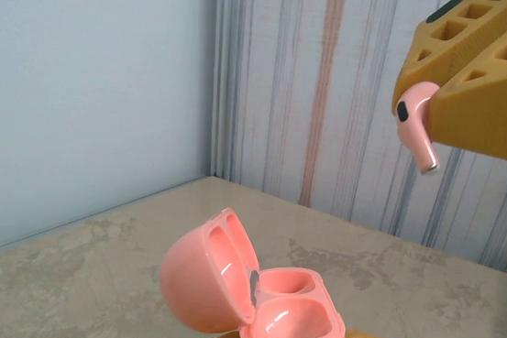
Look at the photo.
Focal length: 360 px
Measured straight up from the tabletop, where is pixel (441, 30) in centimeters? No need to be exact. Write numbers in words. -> Thirty-three centimetres.
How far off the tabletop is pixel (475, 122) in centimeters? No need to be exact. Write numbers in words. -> Thirty centimetres.
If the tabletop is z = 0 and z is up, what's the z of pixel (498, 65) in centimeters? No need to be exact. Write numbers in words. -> Thirty-two centimetres.
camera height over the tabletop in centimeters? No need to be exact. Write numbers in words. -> Thirty-two centimetres.
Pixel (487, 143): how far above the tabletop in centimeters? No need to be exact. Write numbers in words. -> Thirty centimetres.
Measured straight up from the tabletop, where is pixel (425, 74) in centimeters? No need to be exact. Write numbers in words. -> Thirty-one centimetres.
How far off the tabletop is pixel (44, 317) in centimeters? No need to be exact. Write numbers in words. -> Zero centimetres.
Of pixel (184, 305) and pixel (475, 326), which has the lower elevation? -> Pixel (475, 326).
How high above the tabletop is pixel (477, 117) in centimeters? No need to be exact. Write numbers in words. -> Thirty centimetres.
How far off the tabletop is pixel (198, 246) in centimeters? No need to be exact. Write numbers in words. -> Twenty-eight centimetres.
